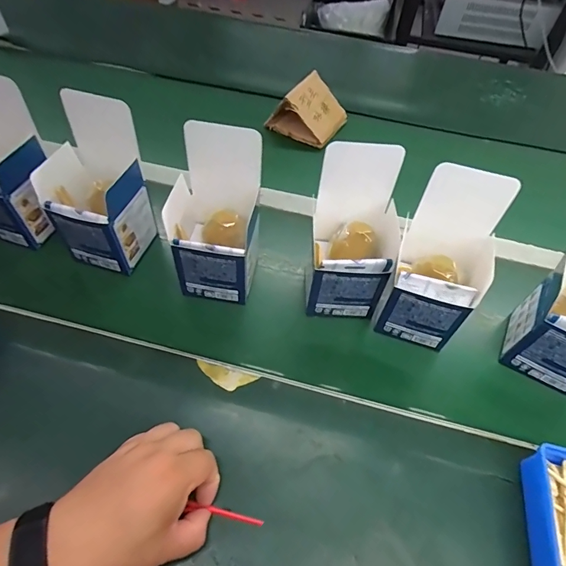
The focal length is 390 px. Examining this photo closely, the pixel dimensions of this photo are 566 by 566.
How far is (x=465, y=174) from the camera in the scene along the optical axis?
0.380m

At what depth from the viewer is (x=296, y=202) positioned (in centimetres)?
59.6

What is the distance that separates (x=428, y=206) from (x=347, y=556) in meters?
0.339

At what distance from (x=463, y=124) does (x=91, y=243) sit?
692 millimetres

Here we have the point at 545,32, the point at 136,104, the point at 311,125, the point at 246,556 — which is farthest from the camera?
the point at 545,32

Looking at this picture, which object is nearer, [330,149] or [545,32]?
[330,149]

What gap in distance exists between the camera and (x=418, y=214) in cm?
42.5

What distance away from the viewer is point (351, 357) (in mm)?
500

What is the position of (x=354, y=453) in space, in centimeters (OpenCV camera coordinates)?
(7.1, 16.8, 38.7)

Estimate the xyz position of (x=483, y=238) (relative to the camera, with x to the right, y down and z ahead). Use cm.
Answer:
(21.3, -4.7, 41.6)

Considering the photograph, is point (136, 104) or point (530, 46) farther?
point (530, 46)

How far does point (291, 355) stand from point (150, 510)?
0.262 meters

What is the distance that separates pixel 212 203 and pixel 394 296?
0.225m

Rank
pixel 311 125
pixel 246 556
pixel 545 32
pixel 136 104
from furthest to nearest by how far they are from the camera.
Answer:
pixel 545 32 → pixel 136 104 → pixel 311 125 → pixel 246 556

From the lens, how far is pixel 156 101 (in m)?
0.900

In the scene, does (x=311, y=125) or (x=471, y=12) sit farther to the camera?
(x=471, y=12)

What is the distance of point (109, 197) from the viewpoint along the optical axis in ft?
1.335

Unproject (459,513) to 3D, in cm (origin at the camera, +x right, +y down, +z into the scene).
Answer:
(16.0, 21.0, 35.7)

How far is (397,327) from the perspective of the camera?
0.450 metres

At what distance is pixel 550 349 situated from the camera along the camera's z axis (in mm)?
406

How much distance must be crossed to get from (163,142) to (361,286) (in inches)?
29.49

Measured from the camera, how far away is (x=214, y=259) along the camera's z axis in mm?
421

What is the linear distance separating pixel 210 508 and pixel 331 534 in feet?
0.360
